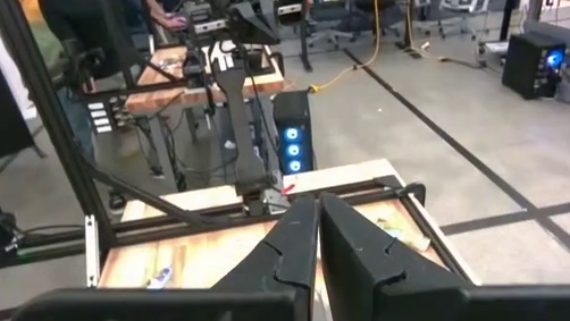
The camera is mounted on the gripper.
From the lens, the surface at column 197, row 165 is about 2.6m away.
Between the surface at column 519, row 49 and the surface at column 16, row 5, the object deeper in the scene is the surface at column 519, row 49.
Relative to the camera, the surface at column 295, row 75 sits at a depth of 4.6m.
